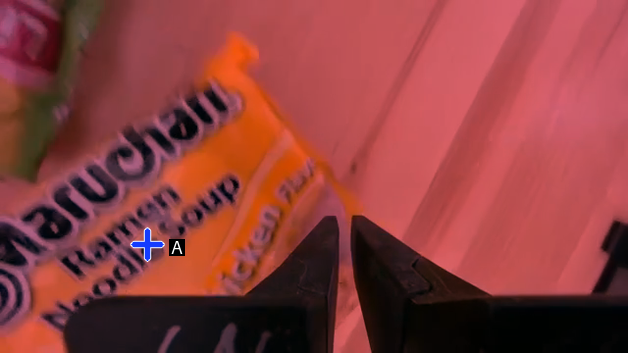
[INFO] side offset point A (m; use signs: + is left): 0.071
